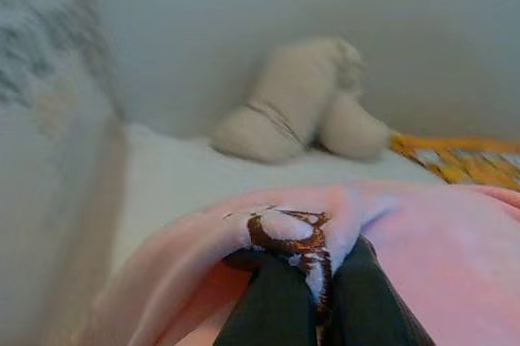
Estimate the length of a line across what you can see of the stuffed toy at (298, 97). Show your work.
Physical size: about 27.2 cm
Opposite edges: (296, 43), (301, 152)
Apparent size = sqrt((301 - 296)^2 + (152 - 43)^2) = 109 px
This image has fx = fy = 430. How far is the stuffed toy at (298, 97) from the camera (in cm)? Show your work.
Distance from the camera = focal length * physical size / apparent size = 430 * 27.2 / 109 = 107.3 cm
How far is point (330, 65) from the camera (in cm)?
106.5
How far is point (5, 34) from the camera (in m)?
0.411
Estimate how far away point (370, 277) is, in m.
0.075
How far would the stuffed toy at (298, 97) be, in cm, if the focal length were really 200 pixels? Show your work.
Distance from the camera = focal length * physical size / apparent size = 200 * 27.2 / 109 = 49.9 cm
